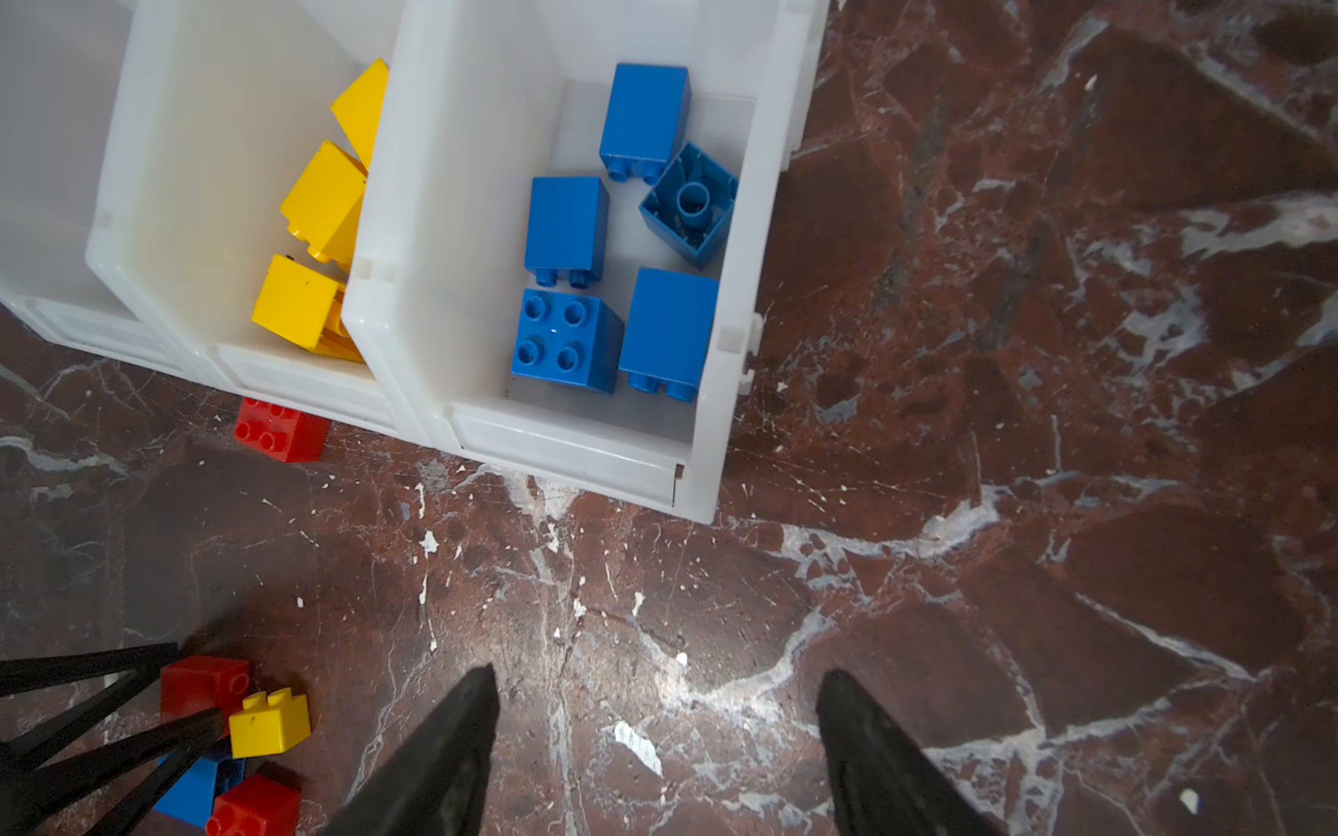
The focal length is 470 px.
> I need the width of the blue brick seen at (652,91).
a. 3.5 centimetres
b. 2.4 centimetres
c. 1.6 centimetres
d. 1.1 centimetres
a.
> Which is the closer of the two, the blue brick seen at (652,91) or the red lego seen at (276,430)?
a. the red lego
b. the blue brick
b.
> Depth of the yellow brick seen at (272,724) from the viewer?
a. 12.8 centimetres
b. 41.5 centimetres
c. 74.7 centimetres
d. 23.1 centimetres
d.
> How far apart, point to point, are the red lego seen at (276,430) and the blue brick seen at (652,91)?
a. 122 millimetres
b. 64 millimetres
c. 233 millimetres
c.
